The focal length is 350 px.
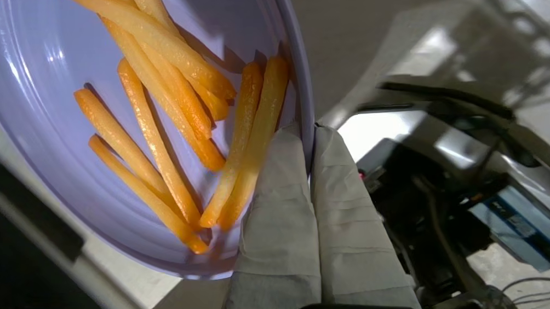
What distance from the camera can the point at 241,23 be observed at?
0.142m

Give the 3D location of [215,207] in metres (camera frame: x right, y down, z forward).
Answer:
(-0.028, 0.024, 0.160)

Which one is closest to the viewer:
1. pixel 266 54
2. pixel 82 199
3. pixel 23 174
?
pixel 266 54

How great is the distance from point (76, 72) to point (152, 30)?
0.071 m

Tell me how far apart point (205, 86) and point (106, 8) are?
5.5cm

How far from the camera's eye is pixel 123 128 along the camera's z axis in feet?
0.618

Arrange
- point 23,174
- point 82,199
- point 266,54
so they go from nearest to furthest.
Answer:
point 266,54 → point 82,199 → point 23,174

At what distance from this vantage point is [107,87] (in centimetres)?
18.7

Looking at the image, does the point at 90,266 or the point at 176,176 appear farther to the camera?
the point at 90,266

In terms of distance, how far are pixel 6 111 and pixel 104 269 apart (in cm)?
21.7

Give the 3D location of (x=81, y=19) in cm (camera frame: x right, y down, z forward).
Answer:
(-9.9, -6.9, 17.7)

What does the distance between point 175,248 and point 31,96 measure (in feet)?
0.387

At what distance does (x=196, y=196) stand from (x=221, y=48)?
0.076 meters

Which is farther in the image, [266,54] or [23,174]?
[23,174]

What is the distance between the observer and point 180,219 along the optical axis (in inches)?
7.02

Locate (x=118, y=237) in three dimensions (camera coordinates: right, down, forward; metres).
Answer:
(-0.090, 0.047, 0.198)

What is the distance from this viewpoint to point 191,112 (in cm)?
15.7

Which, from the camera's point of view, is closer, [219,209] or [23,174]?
[219,209]

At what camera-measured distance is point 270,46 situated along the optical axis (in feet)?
0.453

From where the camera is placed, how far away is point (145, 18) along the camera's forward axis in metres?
0.149

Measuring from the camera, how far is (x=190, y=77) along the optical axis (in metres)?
0.152

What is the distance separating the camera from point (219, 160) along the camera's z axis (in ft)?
0.548

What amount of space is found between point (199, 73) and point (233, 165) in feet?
0.137
